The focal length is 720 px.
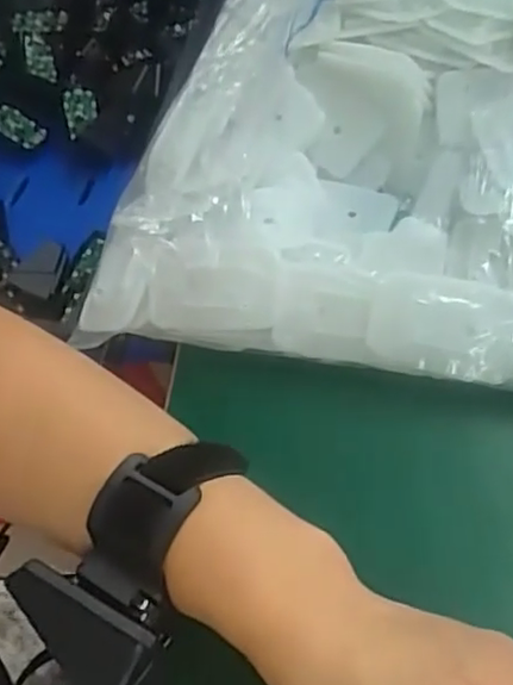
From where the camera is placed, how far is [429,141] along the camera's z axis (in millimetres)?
400

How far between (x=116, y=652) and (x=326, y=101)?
11.84 inches

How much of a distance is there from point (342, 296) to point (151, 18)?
58.9cm

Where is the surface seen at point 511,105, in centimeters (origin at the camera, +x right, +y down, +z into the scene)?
(13.4, -12.5, 36.8)

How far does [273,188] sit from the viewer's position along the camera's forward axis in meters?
0.385

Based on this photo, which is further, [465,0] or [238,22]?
[238,22]

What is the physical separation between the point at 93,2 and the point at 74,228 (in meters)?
0.305

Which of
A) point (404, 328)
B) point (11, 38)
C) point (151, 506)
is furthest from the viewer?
point (11, 38)

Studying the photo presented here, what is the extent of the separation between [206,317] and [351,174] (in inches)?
5.05

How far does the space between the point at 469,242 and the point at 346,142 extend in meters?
0.105

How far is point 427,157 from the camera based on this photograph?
400 mm

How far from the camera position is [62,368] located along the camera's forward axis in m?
0.307

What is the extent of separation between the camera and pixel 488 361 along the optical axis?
1.049 ft

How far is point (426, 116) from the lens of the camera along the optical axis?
39.9 centimetres

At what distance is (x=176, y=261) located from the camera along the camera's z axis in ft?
1.188

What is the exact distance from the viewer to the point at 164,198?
1.245ft

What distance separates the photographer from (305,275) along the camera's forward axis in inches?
13.55

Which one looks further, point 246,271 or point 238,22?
point 238,22

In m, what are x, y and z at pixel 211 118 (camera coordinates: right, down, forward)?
(-0.024, -0.121, 0.390)

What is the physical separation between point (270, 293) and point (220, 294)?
2.5 cm

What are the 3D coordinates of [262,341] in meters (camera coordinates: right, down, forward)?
(0.003, -0.001, 0.354)

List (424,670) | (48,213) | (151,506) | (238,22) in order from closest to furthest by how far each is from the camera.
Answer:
(424,670) < (151,506) < (238,22) < (48,213)

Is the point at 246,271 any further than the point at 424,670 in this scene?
Yes
